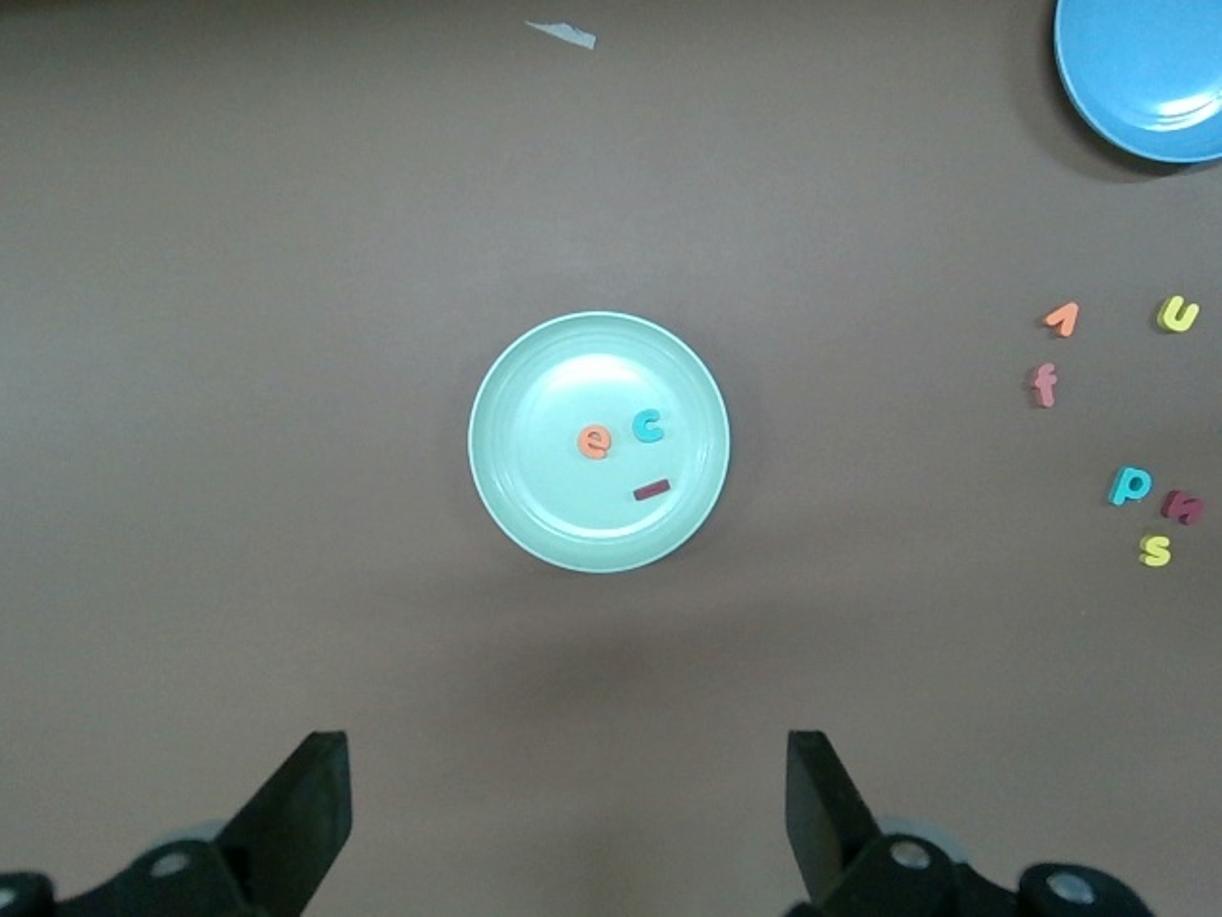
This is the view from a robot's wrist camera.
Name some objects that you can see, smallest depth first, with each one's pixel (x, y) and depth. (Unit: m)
1. blue plate: [1146, 75], 0.546 m
2. white tape piece: [568, 33], 0.549 m
3. blue letter c: [644, 426], 0.574 m
4. blue plate: [598, 442], 0.574 m
5. blue letter p: [1131, 482], 0.581 m

